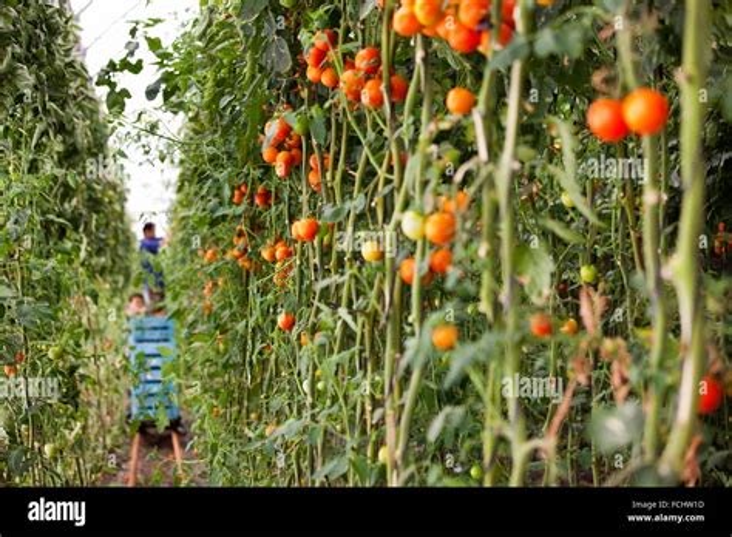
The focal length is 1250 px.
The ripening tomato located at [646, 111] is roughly 0.07 m across.
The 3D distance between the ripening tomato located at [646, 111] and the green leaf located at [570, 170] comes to 0.19 m.
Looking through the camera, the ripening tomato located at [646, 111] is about 1.80 m away.
